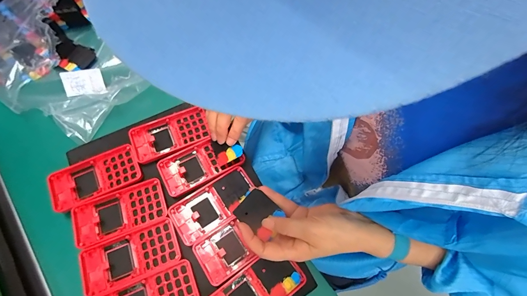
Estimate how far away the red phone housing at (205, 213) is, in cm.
38.4
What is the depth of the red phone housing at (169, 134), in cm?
42.3
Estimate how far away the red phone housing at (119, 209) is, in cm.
37.2
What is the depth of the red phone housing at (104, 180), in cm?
39.0
